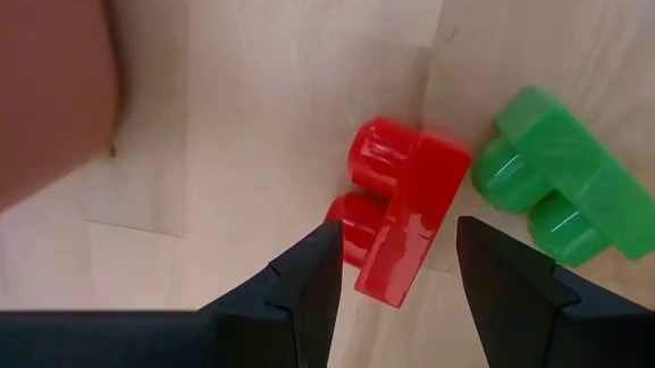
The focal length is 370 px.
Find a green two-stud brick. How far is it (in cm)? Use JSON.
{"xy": [548, 174], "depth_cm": 11.7}
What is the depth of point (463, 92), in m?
0.14
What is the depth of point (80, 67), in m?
0.12
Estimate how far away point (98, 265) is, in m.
0.17
